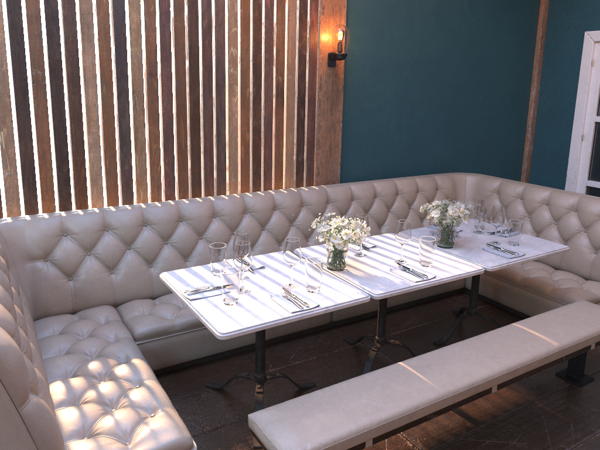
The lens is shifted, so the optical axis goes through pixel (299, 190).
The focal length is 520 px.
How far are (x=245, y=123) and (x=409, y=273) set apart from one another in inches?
67.6

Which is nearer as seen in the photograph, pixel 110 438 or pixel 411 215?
pixel 110 438

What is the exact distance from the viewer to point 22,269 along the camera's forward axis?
2961 millimetres

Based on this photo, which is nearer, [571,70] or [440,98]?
[440,98]

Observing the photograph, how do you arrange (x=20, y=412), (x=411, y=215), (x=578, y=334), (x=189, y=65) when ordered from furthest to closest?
(x=411, y=215)
(x=189, y=65)
(x=578, y=334)
(x=20, y=412)

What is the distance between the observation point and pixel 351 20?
4.18 meters

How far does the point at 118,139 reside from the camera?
11.1 feet

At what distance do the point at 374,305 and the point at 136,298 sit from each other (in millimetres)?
1640

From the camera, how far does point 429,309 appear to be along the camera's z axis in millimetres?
3930

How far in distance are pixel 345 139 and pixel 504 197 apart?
148 cm

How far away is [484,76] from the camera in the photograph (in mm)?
5121

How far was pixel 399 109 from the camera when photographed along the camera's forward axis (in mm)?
4626

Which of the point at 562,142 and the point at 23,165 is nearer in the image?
the point at 23,165

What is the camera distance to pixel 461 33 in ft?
15.9

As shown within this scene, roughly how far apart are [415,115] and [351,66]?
0.86 meters

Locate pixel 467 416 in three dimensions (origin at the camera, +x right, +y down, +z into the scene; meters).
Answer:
(0.86, 1.17, 2.67)

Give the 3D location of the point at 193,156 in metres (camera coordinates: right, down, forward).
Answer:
(-0.75, -0.23, 3.65)

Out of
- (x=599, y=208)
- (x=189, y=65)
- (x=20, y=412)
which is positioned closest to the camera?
(x=20, y=412)

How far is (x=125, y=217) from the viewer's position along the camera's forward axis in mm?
3272

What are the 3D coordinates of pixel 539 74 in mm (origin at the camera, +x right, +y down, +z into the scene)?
(2537, -1226, 5482)

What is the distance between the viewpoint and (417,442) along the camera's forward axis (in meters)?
2.47

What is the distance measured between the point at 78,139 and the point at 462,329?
2.85 metres

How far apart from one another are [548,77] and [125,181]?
14.4 ft
